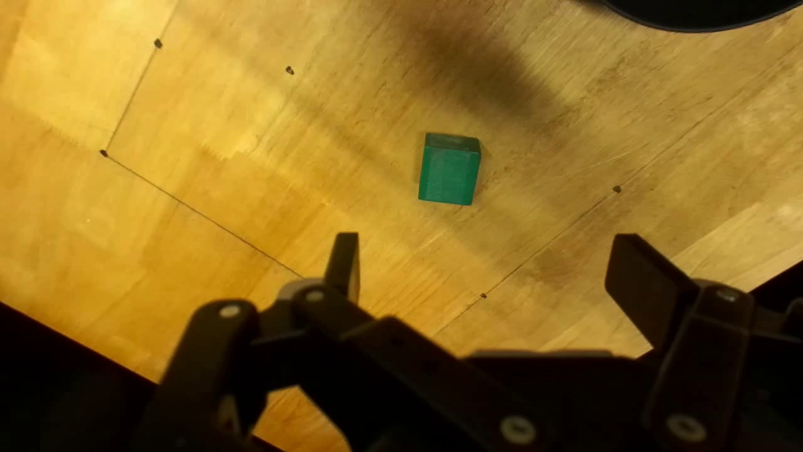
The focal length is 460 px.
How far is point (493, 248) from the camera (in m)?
0.36
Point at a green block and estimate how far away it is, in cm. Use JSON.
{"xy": [450, 167], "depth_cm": 30.5}
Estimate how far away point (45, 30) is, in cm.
30.5
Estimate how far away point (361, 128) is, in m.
0.32
